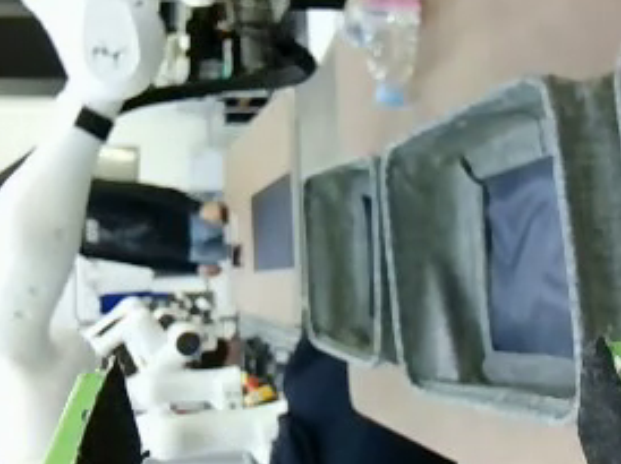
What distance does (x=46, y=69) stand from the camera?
5.71 m

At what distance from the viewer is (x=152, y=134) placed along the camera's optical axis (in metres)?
5.90

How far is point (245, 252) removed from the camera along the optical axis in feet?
8.61

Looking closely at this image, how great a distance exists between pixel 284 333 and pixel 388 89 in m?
1.34

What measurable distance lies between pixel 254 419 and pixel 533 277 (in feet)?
5.50

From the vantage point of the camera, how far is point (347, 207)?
109.3cm

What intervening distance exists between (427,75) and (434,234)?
8.25 inches

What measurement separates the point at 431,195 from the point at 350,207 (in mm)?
346

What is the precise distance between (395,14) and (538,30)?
0.25 meters

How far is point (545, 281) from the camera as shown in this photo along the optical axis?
636 millimetres

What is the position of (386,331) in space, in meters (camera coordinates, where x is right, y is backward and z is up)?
(0.077, -0.841, -0.102)

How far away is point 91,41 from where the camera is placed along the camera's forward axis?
0.72 m

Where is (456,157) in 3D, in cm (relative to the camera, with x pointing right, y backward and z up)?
(13.2, -73.9, 6.7)

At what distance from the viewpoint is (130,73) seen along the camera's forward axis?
73.6cm

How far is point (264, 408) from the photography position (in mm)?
2242

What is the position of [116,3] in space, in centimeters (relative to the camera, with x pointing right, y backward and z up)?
(-17.5, -71.0, 20.4)

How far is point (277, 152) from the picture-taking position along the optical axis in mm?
2230

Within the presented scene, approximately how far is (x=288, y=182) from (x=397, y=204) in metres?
1.34
